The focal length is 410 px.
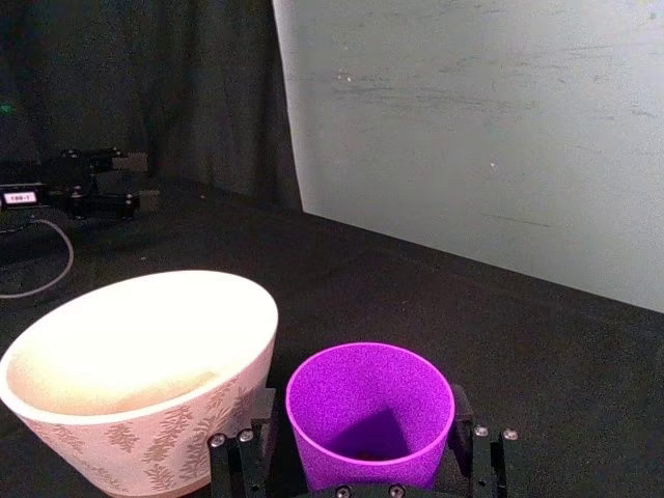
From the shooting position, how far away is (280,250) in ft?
1.625

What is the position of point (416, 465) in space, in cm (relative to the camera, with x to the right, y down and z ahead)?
(2.6, 6.6, 12.4)

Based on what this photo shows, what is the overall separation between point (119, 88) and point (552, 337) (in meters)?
0.836

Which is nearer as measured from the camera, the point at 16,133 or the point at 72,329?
the point at 72,329

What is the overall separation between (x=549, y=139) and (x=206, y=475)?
2.099 feet

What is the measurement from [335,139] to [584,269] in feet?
1.803

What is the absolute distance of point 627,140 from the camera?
555 mm

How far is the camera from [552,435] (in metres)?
0.237

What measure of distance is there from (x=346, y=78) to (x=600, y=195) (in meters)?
0.516

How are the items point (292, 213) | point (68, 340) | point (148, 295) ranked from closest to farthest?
point (68, 340)
point (148, 295)
point (292, 213)

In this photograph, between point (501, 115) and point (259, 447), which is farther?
point (501, 115)

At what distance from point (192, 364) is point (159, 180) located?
0.666 metres

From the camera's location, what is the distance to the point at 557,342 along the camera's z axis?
311 mm

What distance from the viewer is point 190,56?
33.14 inches

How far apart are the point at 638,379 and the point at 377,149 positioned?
0.650m

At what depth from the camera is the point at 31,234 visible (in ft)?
1.813

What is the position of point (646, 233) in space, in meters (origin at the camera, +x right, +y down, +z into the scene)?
(0.448, -0.022, 0.574)

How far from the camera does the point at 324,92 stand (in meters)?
0.889

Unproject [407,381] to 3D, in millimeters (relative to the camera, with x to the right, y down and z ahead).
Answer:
(29, 51, 158)

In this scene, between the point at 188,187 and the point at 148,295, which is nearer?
the point at 148,295

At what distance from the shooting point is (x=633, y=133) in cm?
54.8

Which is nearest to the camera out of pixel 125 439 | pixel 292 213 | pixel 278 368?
pixel 125 439

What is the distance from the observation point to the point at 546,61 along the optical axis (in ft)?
1.934
